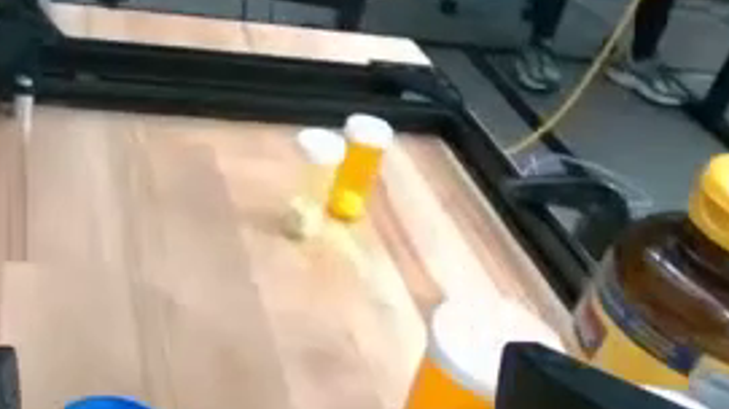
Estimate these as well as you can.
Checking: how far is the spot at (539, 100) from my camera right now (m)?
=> 3.165
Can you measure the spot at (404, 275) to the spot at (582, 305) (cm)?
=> 21.2
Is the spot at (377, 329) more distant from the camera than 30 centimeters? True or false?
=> True.
